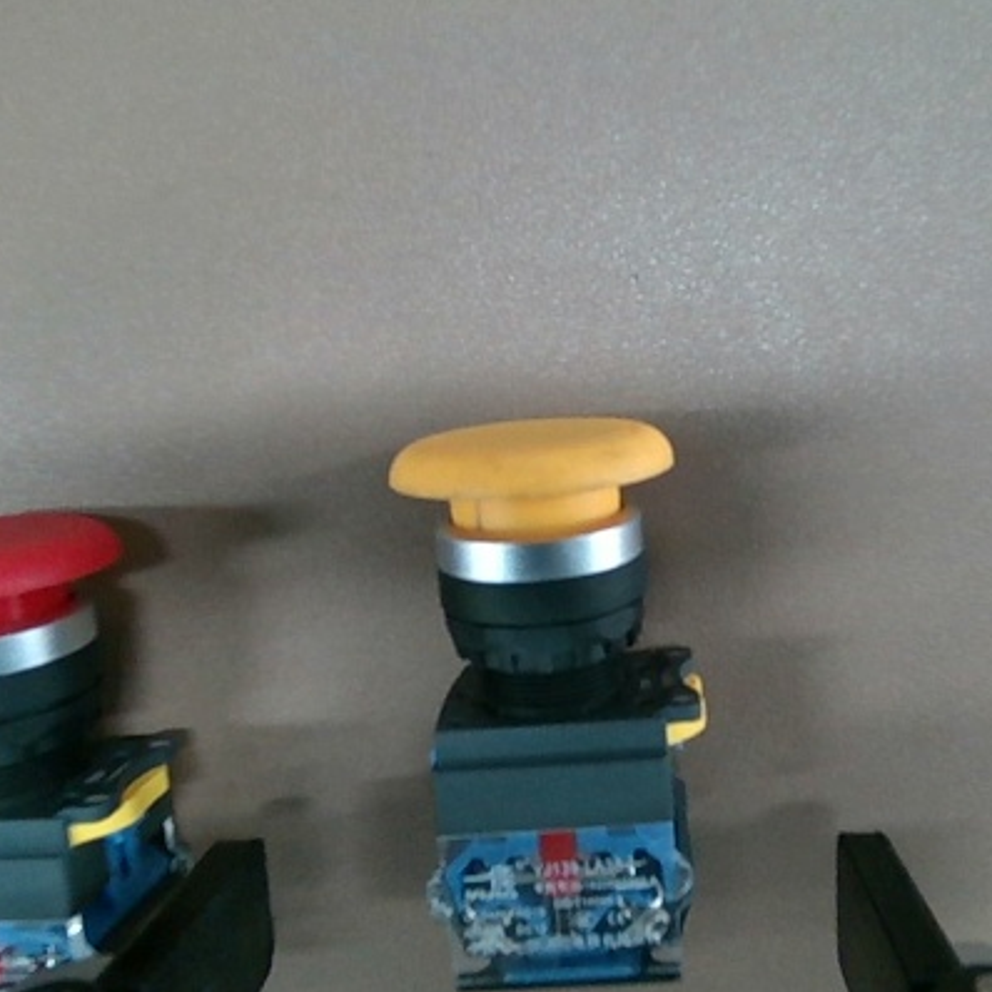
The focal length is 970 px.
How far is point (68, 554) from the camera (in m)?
0.141
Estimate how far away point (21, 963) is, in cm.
13.9
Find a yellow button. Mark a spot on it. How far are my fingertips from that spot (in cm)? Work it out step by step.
Where the fingertips would meet: at (552, 853), depth ~ 16.4 cm
Yellow button: at (537, 479), depth ~ 13.5 cm
Forward = object depth - fingertip depth = 13.5 - 16.4 = -2.9 cm
Right of the fingertips ~ 0.0 cm
Down from the fingertips ~ -6.3 cm
Straight-line distance = sqrt(forward**2 + right**2 + down**2) = sqrt((-2.9)**2 + 0.0**2 + (-6.3)**2) = 6.9 cm
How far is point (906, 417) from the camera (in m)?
0.154
